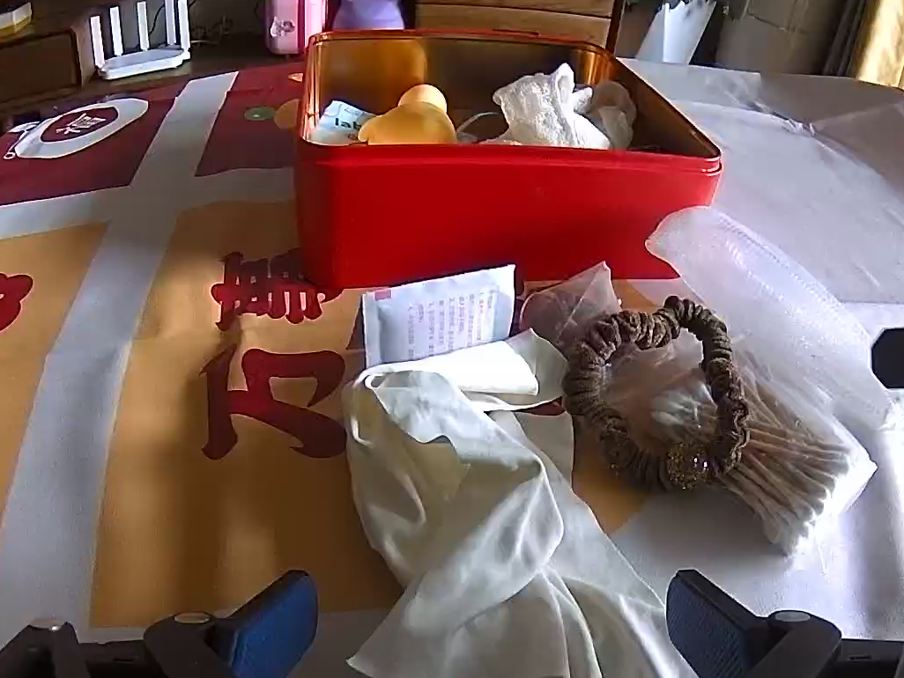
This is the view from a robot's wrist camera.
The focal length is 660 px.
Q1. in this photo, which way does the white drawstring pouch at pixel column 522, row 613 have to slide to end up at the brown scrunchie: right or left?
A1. right

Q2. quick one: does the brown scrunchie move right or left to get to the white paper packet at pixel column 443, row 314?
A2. left

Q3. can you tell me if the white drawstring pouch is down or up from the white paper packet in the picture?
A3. down

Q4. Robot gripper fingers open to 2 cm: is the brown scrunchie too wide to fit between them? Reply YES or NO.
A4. YES.

